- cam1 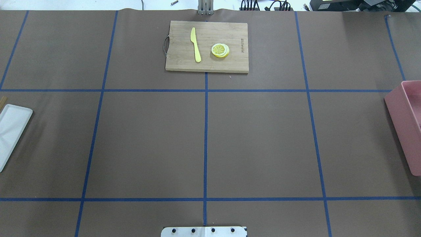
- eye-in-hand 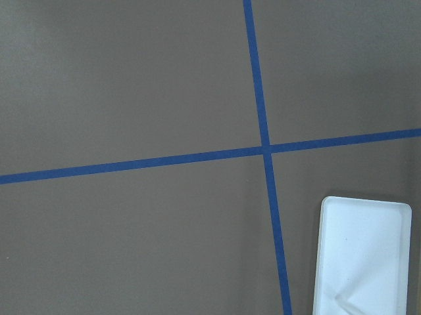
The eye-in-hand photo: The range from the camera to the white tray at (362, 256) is 36.0cm.
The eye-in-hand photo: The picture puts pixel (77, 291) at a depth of 34.6cm.
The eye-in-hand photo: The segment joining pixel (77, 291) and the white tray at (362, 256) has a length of 33.1cm.
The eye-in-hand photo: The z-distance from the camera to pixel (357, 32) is 38.4cm.
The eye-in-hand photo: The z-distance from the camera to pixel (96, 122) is 36.2cm.
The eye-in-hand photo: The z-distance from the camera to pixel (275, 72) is 37.6cm.
